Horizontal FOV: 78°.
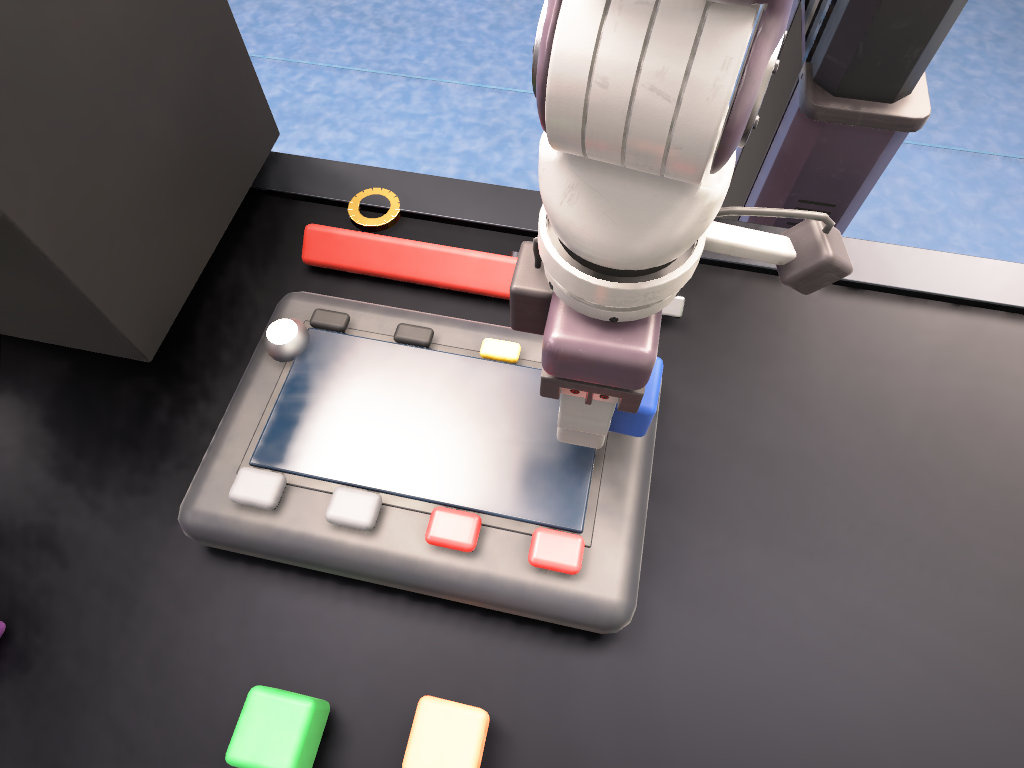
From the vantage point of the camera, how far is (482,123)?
1896 mm

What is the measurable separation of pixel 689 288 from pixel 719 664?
0.29m

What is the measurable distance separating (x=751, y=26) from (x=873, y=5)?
1.498 ft

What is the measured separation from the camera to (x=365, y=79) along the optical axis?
6.559 ft

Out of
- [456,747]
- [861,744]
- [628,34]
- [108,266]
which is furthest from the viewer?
[108,266]

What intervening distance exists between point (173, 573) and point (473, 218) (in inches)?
14.36

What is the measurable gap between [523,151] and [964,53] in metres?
1.50

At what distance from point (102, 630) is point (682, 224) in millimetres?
430

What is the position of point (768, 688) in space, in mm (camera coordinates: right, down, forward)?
(158, 187, 388)

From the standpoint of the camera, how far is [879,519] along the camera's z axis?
439mm

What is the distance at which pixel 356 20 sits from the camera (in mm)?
2151

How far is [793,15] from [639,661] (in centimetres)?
67.4

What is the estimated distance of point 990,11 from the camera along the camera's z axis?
84.76 inches

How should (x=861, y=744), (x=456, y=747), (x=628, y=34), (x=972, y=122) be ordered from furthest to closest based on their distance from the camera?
(x=972, y=122) > (x=861, y=744) > (x=456, y=747) > (x=628, y=34)

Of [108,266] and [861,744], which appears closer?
[861,744]

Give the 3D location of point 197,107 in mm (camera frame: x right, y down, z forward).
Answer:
(-239, -210, 480)

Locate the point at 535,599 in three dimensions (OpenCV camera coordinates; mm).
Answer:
(14, 128, 375)

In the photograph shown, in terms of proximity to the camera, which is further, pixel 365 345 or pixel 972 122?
pixel 972 122

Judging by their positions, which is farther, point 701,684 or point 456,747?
point 701,684

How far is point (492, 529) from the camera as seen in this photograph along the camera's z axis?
1.286 ft

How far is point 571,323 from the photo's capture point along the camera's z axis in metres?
0.27

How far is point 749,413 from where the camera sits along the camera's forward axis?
0.48m

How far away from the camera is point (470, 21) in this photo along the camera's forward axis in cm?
214.4
